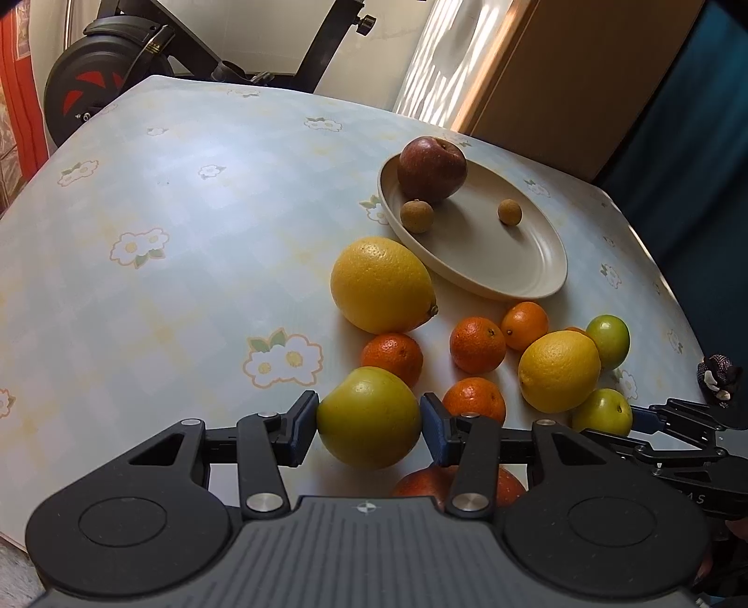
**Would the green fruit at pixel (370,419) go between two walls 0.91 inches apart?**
No

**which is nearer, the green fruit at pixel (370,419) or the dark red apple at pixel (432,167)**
green fruit

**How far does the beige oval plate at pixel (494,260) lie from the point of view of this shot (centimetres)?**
29.9

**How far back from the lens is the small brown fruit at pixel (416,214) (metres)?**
0.270

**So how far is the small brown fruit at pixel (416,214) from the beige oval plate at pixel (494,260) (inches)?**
3.4

